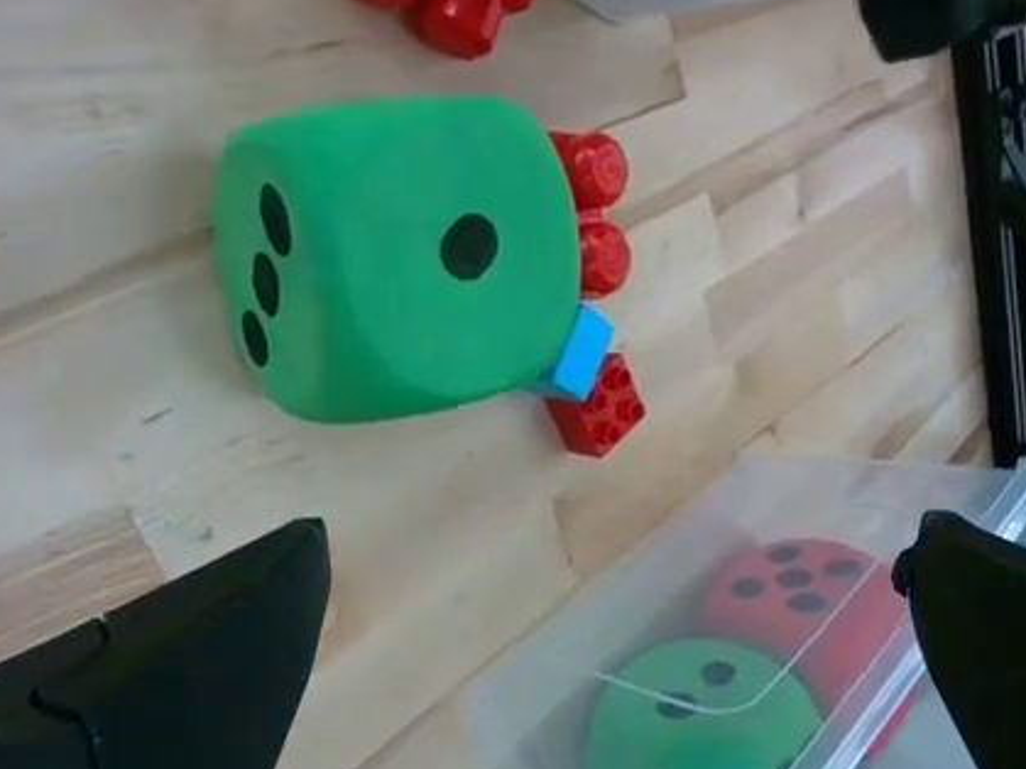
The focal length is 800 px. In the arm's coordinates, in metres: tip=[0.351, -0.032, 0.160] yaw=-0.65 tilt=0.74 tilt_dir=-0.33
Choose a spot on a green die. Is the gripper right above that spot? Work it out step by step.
Green die: pixel (393, 209)
Going straight down, the gripper lands at: (205, 414)
Gap right in the image ≈ 0.022 m
Gap up in the image ≈ 0.055 m
Image right, in the arm's axes = (cos(yaw), sin(yaw)) = (cos(-0.65), sin(-0.65)) = (0.796, -0.605)
Image up, in the arm's axes = (-sin(yaw), cos(yaw)) = (0.605, 0.796)
Move = gap right × image right + gap up × image up = 0.022 × (0.796, -0.605) + 0.055 × (0.605, 0.796) = (0.051, 0.030) m
New position = tip + move = (0.351, -0.032) + (0.051, 0.030) = (0.402, -0.002) m
Length of the move = √(0.051² + 0.030²) = 0.059 m
Lined up (within 0.02 m)? 0.059 ≥ 0.02, so no
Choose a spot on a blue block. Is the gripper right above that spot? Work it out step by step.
Blue block: pixel (571, 380)
Going straight down, the gripper lands at: (205, 414)
Gap right in the image ≈ 0.123 m
Gap up in the image ≈ 0.004 m
Image right, in the arm's axes = (cos(yaw), sin(yaw)) = (cos(-0.65), sin(-0.65)) = (0.796, -0.605)
Image up, in the arm's axes = (-sin(yaw), cos(yaw)) = (0.605, 0.796)
Move = gap right × image right + gap up × image up = 0.123 × (0.796, -0.605) + 0.004 × (0.605, 0.796) = (0.100, -0.071) m
New position = tip + move = (0.351, -0.032) + (0.100, -0.071) = (0.451, -0.103) m
Length of the move = √(0.100² + (-0.071)²) = 0.123 m
Lined up (within 0.02 m)? 0.123 ≥ 0.02, so no
